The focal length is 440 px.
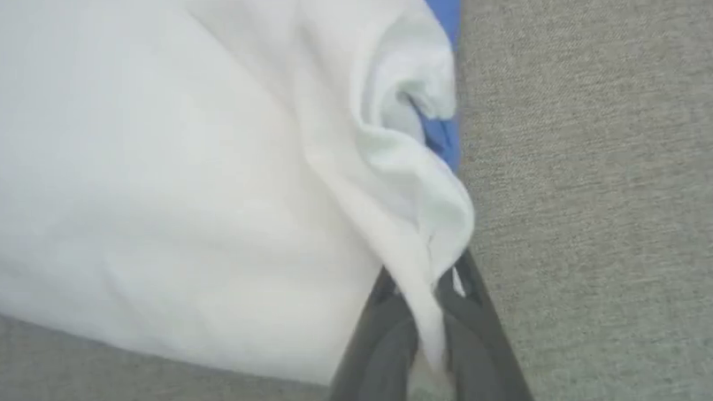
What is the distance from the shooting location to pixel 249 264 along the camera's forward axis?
0.394ft

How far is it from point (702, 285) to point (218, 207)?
137 millimetres

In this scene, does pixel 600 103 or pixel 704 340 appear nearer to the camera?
pixel 704 340

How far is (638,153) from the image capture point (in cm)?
12.4

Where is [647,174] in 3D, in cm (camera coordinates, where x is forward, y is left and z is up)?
(12.2, -8.8, 0.8)

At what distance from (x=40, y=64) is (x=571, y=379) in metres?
0.18

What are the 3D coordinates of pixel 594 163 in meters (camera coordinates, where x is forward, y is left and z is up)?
(0.126, -0.073, 0.011)

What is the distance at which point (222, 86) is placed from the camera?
130 millimetres

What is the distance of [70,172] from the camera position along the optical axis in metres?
0.13

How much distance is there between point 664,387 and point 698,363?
0.01 meters

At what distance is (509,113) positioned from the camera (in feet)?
0.44

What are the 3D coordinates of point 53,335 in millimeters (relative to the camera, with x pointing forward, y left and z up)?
(149, 96, -43)

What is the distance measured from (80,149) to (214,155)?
0.04m

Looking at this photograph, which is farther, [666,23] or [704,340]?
[666,23]

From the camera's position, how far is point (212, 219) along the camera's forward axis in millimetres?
121

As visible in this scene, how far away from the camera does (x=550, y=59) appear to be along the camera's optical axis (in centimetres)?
13.6

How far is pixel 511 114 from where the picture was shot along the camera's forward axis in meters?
0.14

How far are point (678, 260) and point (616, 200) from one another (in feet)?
0.08

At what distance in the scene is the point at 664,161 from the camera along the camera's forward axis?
122 millimetres

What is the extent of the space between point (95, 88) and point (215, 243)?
0.204 ft
